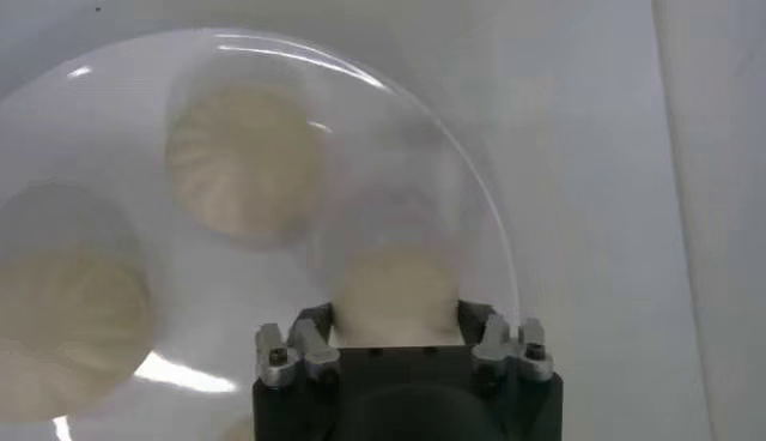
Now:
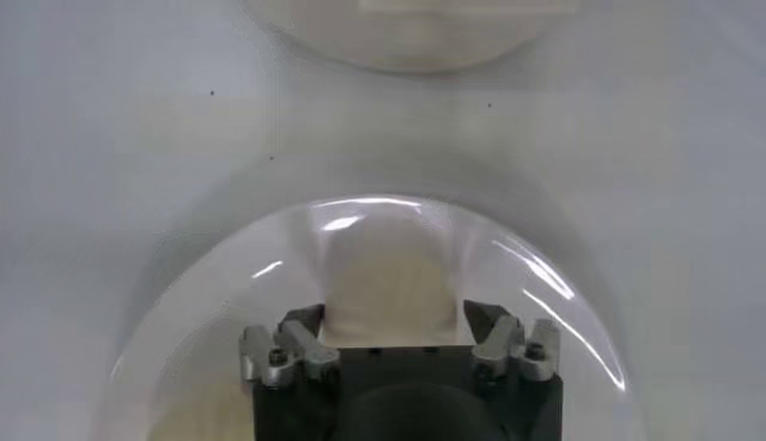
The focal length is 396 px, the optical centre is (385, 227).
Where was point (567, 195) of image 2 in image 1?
[432, 40]
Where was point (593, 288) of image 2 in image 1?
[464, 129]
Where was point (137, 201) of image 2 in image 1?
out of view
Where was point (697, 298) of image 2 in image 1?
[561, 135]
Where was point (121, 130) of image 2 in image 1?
out of view
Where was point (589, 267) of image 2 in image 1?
[459, 110]
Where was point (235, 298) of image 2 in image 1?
[64, 154]
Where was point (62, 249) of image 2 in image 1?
out of view
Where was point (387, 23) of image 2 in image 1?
out of view
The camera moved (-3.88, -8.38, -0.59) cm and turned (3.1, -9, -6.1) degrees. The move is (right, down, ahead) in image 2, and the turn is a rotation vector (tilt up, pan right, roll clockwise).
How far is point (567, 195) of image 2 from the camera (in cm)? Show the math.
Match in image 1: (432, 40)
Lens distortion: small
With the camera's turn undone = (432, 40) rotated by (-3.1, 9, 6.1) degrees = (514, 69)
Parallax in y = 69 − 195 = -126 px
Pixels from centre = 69 − 227 = -158 px
Depth = (focal length × move down − pixels from centre × move ahead) ÷ parallax = (396 × (-8.38) − (-158) × (-0.59)) ÷ (-126) = (-3318.48 − 93.22) ÷ (-126) = -3411.7 ÷ (-126) = 27.1 cm
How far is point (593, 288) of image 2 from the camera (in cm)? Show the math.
Match in image 1: (464, 129)
Lens distortion: small
With the camera's turn undone = (464, 129) rotated by (-3.1, 9, 6.1) degrees = (539, 160)
Parallax in y = 160 − 288 = -128 px
Pixels from centre = 160 − 227 = -67 px
Depth = (focal length × move down − pixels from centre × move ahead) ÷ parallax = (396 × (-8.38) − (-67) × (-0.59)) ÷ (-128) = (-3318.48 − 39.53) ÷ (-128) = -3358.01 ÷ (-128) = 26.2 cm
